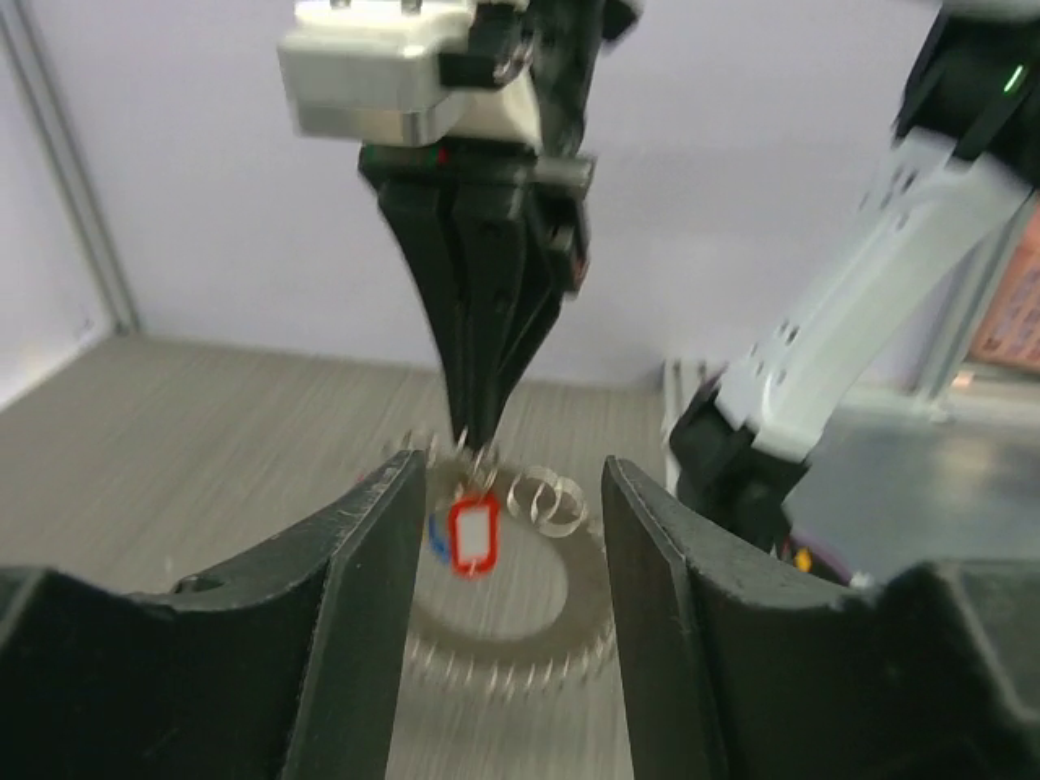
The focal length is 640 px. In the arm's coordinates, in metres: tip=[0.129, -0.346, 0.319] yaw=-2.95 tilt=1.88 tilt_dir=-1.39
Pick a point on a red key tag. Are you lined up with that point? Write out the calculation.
Red key tag: at (475, 515)
Going straight down, the gripper lands: below the image
Error right in the image ≈ -0.018 m
Error up in the image ≈ 0.094 m
Image right, in the arm's axes = (cos(yaw), sin(yaw)) = (cos(-2.95), sin(-2.95)) = (-0.982, -0.190)
Image up, in the arm's axes = (-sin(yaw), cos(yaw)) = (0.190, -0.982)
Move = error right · image right + error up · image up = -0.018 · (-0.982, -0.190) + 0.094 · (0.190, -0.982) = (0.036, -0.089) m
Target = tip + move = (0.129, -0.346) + (0.036, -0.089) = (0.165, -0.435) m
Length of the move = √(0.036² + (-0.089)²) = 0.096 m
Lined up (within 0.02 m)? 0.096 ≥ 0.02, so no
